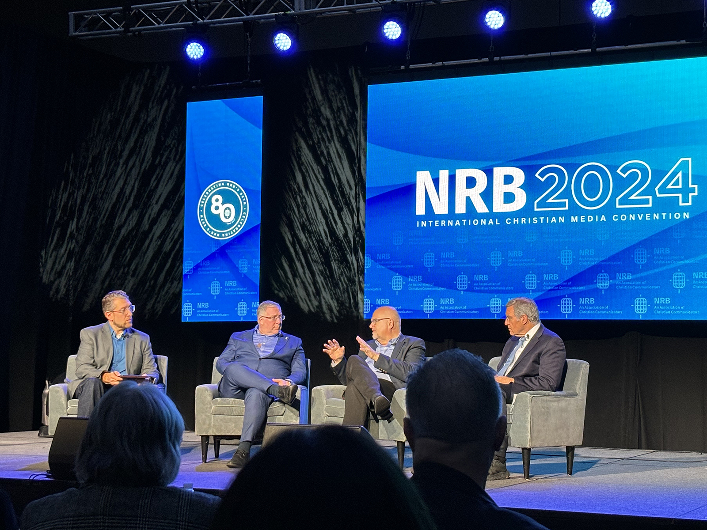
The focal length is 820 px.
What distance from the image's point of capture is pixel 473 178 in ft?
20.1

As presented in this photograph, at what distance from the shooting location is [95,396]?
190 inches

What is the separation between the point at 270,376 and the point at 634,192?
2791 millimetres

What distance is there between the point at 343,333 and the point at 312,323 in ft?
0.92

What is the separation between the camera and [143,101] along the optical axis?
294 inches

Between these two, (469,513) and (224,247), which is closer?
(469,513)

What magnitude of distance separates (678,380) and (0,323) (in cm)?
526

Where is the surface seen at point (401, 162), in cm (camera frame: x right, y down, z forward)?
(36, -79, 633)

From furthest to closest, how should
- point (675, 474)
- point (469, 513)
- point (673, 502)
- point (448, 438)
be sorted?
1. point (675, 474)
2. point (673, 502)
3. point (448, 438)
4. point (469, 513)

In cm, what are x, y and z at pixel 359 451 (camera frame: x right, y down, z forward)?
(0, 12, 54)

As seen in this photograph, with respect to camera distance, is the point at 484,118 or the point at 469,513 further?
the point at 484,118

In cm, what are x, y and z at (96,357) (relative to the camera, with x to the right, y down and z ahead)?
(-158, 57, 507)

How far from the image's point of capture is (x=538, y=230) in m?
5.92

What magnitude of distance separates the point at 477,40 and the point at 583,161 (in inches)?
51.8

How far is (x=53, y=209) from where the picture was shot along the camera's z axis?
7.20m

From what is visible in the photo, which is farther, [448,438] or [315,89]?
[315,89]

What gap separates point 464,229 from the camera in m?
6.11

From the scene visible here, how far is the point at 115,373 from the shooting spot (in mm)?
4852

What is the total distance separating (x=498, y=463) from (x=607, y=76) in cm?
297

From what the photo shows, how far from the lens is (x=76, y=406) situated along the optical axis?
4.93m

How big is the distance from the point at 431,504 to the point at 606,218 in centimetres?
500

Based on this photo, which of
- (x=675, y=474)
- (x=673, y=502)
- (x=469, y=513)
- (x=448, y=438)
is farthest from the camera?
(x=675, y=474)

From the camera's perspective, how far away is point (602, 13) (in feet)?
18.1
